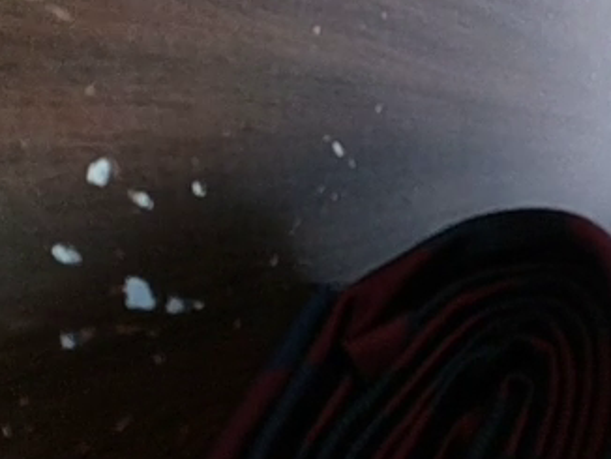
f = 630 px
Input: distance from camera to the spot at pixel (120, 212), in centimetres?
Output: 7.3 centimetres
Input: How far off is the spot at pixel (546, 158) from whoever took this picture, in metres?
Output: 0.238 metres
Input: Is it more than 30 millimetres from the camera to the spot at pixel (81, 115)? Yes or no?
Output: yes
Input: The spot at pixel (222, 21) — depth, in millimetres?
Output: 85 millimetres
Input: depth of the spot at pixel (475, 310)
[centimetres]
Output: 9.2 centimetres
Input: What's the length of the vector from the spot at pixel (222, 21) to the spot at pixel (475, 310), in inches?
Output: 2.2 inches
